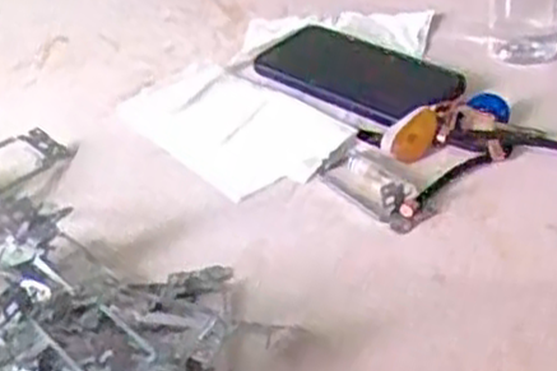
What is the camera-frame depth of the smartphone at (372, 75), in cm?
68.8
